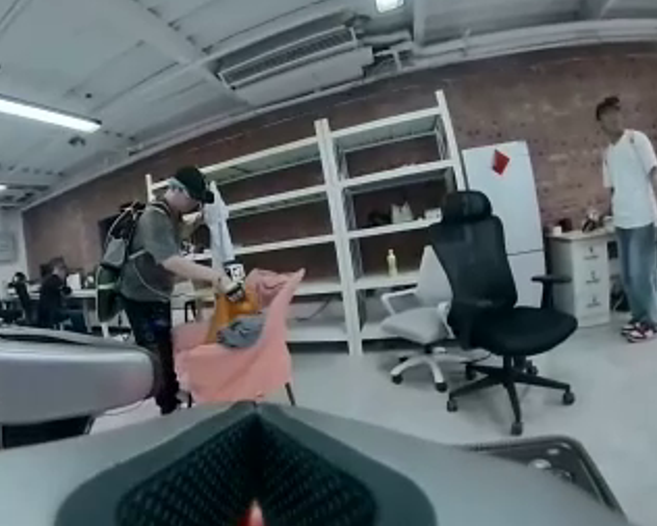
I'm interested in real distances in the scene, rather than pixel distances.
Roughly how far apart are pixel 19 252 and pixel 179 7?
498.9 cm

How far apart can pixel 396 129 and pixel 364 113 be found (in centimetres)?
50.7

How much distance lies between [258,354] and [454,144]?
1.871 metres

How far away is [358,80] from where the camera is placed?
2547 millimetres

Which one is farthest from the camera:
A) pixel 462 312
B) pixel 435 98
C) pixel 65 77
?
pixel 435 98

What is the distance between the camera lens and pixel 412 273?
7.860 ft

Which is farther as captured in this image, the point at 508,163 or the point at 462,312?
the point at 508,163

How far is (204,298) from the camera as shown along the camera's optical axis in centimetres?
245.8

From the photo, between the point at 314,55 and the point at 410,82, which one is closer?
the point at 314,55

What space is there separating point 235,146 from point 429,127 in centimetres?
184.6

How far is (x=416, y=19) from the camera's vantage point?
1.973 m

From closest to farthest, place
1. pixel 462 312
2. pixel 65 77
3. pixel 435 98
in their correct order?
pixel 462 312 < pixel 65 77 < pixel 435 98

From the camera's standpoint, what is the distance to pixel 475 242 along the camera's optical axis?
5.556ft

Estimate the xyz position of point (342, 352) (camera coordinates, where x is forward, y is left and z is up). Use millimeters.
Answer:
(2409, -114, -692)

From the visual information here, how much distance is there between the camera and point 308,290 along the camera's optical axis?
2489mm

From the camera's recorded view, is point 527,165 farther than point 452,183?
No

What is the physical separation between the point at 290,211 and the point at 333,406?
5.854 ft

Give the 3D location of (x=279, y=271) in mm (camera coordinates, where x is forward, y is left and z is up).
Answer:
(2897, 453, -81)

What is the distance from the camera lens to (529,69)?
2313mm

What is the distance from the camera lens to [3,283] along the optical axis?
3377 mm

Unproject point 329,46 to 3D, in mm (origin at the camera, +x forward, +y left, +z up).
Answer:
(2048, -61, 1617)

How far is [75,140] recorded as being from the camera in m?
2.179

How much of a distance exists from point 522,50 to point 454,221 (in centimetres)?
196.4
